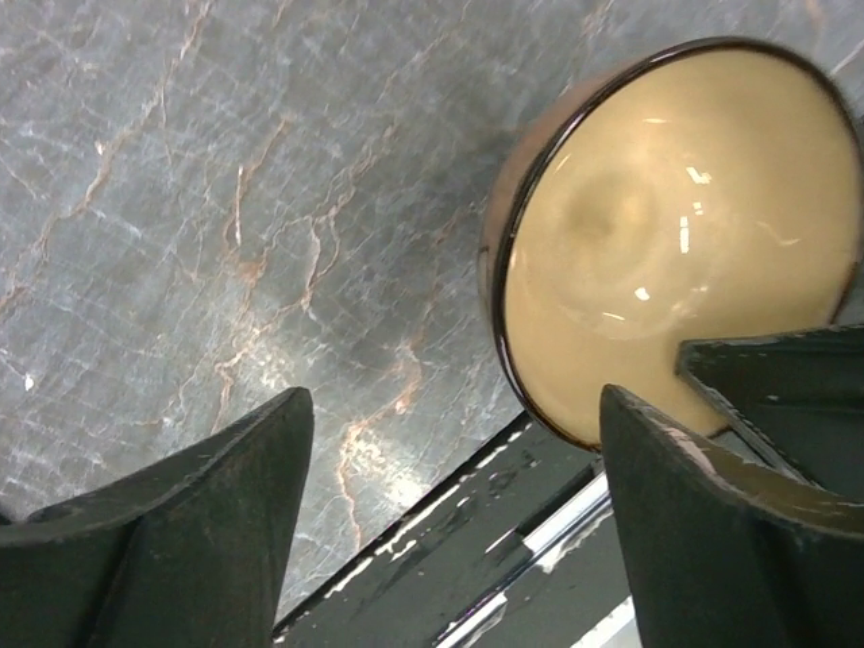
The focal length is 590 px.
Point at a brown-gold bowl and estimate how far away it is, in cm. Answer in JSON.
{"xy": [677, 215], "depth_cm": 21.7}
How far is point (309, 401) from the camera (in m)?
0.146
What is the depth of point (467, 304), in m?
0.276
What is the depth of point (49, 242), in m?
0.243
